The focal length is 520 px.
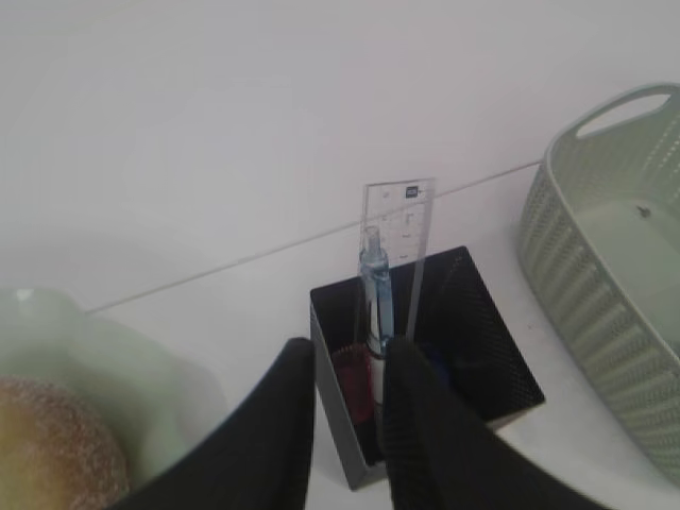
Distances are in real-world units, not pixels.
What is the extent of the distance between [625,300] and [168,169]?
29.5 cm

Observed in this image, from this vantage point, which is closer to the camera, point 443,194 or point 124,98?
point 443,194

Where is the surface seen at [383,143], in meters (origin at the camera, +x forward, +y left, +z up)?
(0.392, -0.032, 0.070)

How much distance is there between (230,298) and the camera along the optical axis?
32.5 centimetres

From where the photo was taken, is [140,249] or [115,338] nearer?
[115,338]

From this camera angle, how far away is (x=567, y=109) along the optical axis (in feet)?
1.367

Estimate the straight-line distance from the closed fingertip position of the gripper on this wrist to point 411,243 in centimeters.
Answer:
10.1

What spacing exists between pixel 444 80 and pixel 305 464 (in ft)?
1.249

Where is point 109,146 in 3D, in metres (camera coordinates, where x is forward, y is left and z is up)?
(0.382, 0.167, 0.066)

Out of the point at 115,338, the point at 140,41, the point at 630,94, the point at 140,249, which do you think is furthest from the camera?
the point at 140,41

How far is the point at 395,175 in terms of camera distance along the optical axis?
0.378 meters

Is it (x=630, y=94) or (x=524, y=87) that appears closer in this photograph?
(x=630, y=94)

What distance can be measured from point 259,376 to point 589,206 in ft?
0.813

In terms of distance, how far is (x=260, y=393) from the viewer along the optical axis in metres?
0.092

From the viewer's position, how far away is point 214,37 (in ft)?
1.457

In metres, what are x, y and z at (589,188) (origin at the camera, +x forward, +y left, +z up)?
(0.347, -0.163, 0.032)

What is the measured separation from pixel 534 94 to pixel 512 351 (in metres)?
0.284

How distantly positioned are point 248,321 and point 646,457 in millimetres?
235

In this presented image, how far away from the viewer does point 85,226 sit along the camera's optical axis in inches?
13.65

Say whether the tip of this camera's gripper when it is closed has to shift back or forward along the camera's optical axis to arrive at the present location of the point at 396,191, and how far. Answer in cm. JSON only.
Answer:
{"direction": "forward", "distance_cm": 8.0}

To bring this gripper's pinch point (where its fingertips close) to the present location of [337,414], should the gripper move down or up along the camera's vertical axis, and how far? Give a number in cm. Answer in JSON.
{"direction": "down", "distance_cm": 4.5}

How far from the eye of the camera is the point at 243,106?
0.406m

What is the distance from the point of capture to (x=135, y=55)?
0.429 meters

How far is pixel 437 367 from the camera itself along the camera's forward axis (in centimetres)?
28.3

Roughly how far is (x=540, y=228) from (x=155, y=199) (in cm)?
24.8

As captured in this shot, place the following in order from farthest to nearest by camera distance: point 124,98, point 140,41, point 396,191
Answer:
point 140,41, point 124,98, point 396,191

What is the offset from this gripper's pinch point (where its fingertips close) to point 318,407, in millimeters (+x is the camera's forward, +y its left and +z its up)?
(174, 15, -64)
